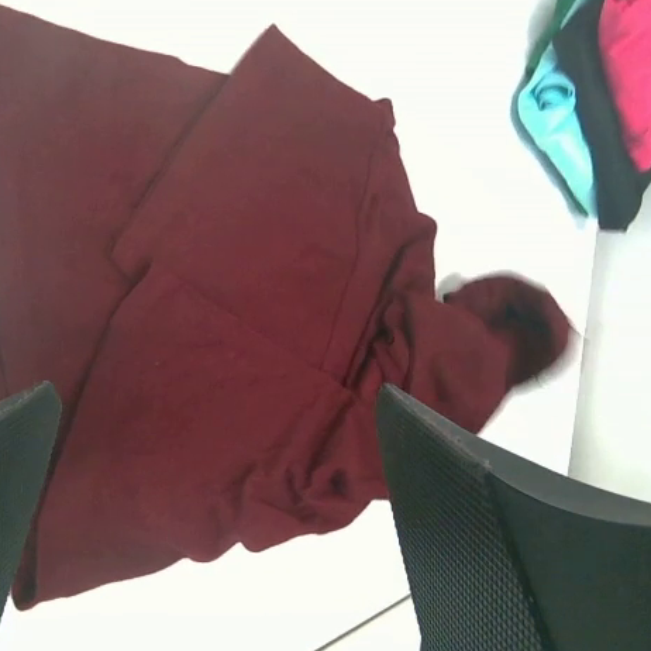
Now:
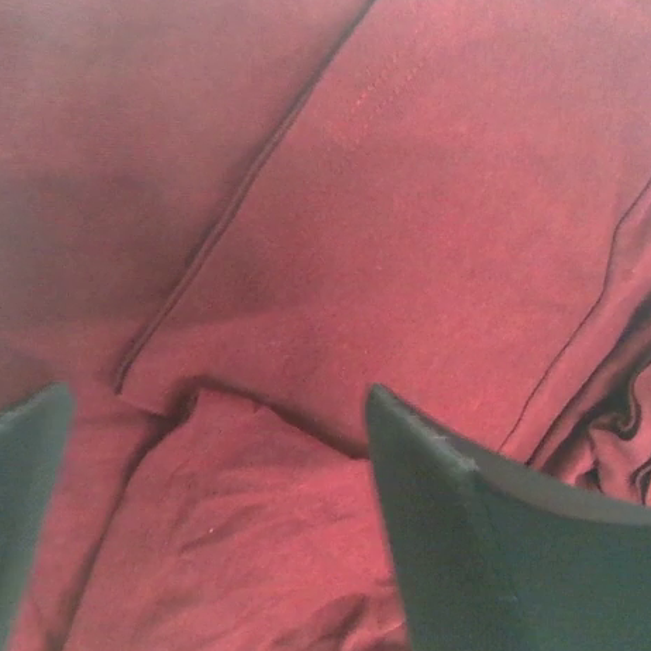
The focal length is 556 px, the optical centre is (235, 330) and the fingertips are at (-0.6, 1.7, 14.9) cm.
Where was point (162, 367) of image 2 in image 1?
[132, 248]
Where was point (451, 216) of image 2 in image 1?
[269, 192]
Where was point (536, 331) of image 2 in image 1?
[326, 272]
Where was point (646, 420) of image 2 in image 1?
[399, 339]
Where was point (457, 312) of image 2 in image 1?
[280, 246]
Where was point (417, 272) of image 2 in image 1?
[257, 220]
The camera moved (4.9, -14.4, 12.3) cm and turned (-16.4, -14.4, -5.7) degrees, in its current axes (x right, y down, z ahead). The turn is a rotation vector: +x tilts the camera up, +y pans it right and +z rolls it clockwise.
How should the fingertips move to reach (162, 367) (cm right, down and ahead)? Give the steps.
Same point in image 1: (132, 248)
Lens distortion: small
Corrected for the turn = (132, 248) rotated by (16.4, 14.4, 5.7) degrees = (289, 71)
Shift in y = 71 - 367 = -296 px
Pixels from centre = 71 - 330 = -259 px
Depth = (focal length · move down - pixels from centre · move ahead) / shift = (556 · (-14.4) - (-259) · 12.3) / (-296) = (-8006.4 - (-3185.7)) / (-296) = -4820.7 / (-296) = 16.3 cm
Right of the camera = (x - centre x) · depth / focal length = (162 - 235) · 16.3 / 556 = -2.1 cm
Down from the camera = (y - centre y) · depth / focal length = (367 - 330) · 16.3 / 556 = 1.1 cm
From the fingertips = (right, down, depth) - fingertips = (-2.1, 1.1, 16.3) - (-0.6, 1.7, 14.9) = (-1.5, -0.6, 1.4) cm
Between the fingers? maybe
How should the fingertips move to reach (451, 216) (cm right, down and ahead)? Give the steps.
Same point in image 1: (269, 192)
Lens distortion: small
Corrected for the turn = (269, 192) rotated by (16.4, 14.4, 5.7) degrees = (455, 3)
Shift in y = 3 - 216 = -213 px
Pixels from centre = 3 - 330 = -327 px
Depth = (focal length · move down - pixels from centre · move ahead) / shift = (556 · (-14.4) - (-327) · 12.3) / (-213) = (-8006.4 - (-4022.1)) / (-213) = -3984.3 / (-213) = 18.7 cm
Right of the camera = (x - centre x) · depth / focal length = (451 - 235) · 18.7 / 556 = 7.3 cm
Down from the camera = (y - centre y) · depth / focal length = (216 - 330) · 18.7 / 556 = -3.8 cm
From the fingertips = (right, down, depth) - fingertips = (7.3, -3.8, 18.7) - (-0.6, 1.7, 14.9) = (7.9, -5.5, 3.8) cm
Between the fingers? no
